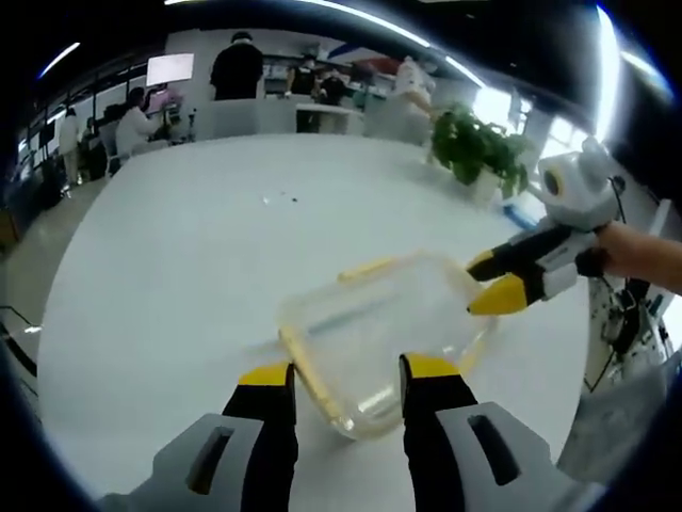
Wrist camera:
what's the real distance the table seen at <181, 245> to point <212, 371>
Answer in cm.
20.7
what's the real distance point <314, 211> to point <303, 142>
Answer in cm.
56.8
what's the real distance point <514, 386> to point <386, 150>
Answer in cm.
97.8
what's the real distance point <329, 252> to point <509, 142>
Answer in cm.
63.5
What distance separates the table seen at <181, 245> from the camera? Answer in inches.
10.7
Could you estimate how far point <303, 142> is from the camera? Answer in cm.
80.6
